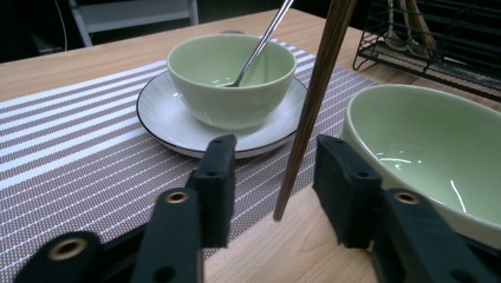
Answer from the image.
For this photo, is the green bowl at [207, 60] or the striped placemat closer to the camera?
the striped placemat
How wide is the green bowl at [207, 60], for grasping purposes?
10.1cm
How far away does the white plate sit from the point where this was shot?
25.7cm
